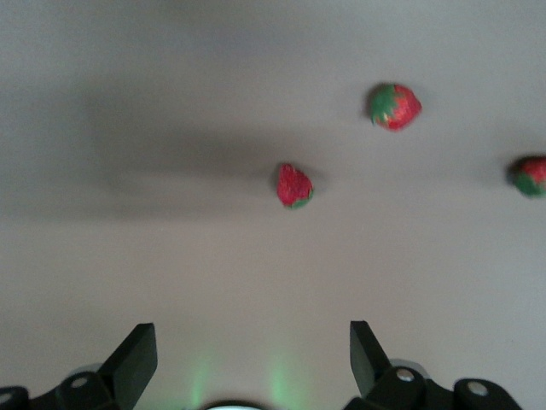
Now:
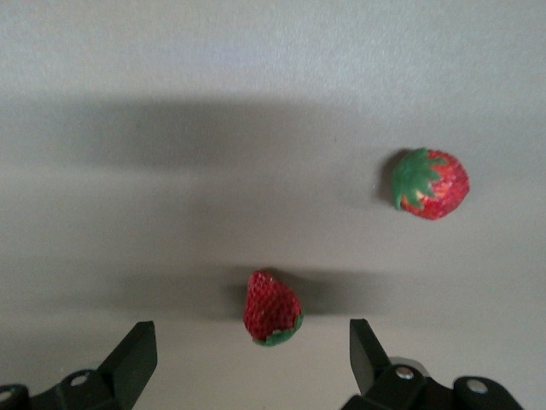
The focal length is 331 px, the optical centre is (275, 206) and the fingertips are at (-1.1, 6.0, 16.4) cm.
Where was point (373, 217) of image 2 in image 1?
[359, 129]
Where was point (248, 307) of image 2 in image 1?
[280, 185]
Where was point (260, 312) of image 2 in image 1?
[287, 190]
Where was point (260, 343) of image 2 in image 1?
[288, 208]
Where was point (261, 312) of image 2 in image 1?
[288, 190]
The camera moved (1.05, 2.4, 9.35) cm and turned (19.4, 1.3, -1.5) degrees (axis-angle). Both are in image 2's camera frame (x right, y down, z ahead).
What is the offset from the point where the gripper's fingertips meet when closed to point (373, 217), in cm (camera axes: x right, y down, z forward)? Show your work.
Match in image 1: (359, 129)
Lens distortion: small
With the camera's turn undone = (359, 129) rotated by (-19.4, -1.3, 1.5) degrees = (350, 245)
Shift in y = 245 - 217 = 28 px
Pixels from centre = 245 - 206 = 39 px
Depth = (focal length * move down - pixels from centre * move ahead) / shift = (331 * 2.4 - 39 * 9.35) / 28 = (794.4 - 364.65) / 28 = 429.75 / 28 = 15.3 cm
Right of the camera = (x - centre x) * depth / focal length = (373 - 275) * 15.3 / 331 = 4.5 cm
Down from the camera = (y - centre y) * depth / focal length = (217 - 206) * 15.3 / 331 = 0.5 cm
Offset = (right, down, depth) - fingertips = (4.5, 0.5, 15.3) - (-1.1, 6.0, 16.4) = (5.6, -5.5, -1.1) cm
Would the fingertips close on that exact spot? no
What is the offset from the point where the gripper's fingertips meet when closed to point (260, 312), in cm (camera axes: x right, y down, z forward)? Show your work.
Match in image 1: (287, 190)
Lens distortion: small
With the camera's turn undone = (287, 190) rotated by (-19.4, -1.3, 1.5) degrees = (279, 305)
Shift in x = 279 - 260 = 19 px
Pixels from centre = 279 - 275 = 4 px
Depth = (focal length * move right - pixels from centre * move ahead) / shift = (331 * 1.05 - 4 * 9.35) / 19 = (347.55 - 37.4) / 19 = 310.15 / 19 = 16.3 cm
Right of the camera = (x - centre x) * depth / focal length = (260 - 275) * 16.3 / 331 = -0.7 cm
Down from the camera = (y - centre y) * depth / focal length = (312 - 206) * 16.3 / 331 = 5.2 cm
Offset = (right, down, depth) - fingertips = (-0.7, 5.2, 16.3) - (-1.1, 6.0, 16.4) = (0.4, -0.8, -0.1) cm
Would the fingertips close on that exact spot? yes
